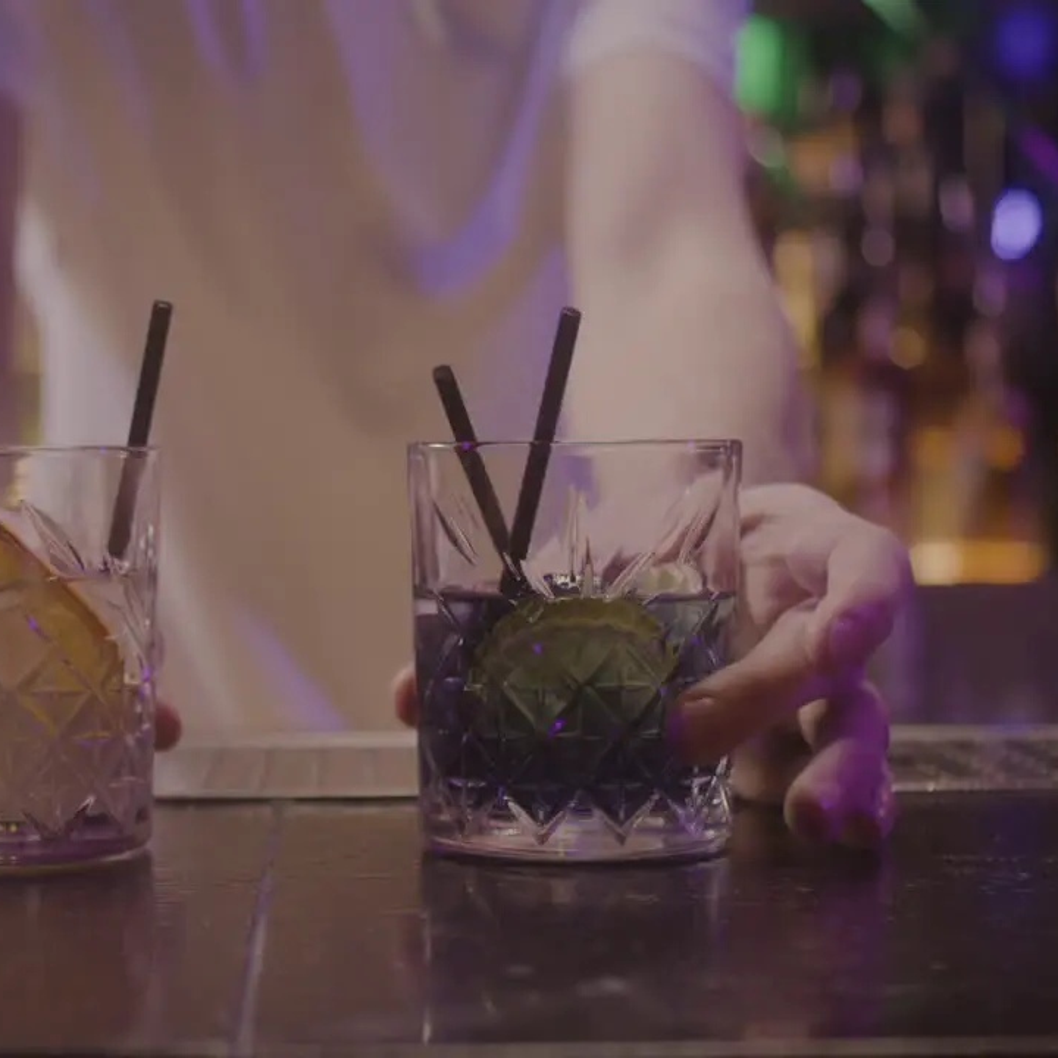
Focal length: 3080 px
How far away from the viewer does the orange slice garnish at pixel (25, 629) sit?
74.2 cm.
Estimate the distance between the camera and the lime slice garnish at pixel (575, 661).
73.7 cm.
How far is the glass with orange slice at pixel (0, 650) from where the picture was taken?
74.1 cm.
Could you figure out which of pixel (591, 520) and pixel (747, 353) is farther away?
Pixel (747, 353).
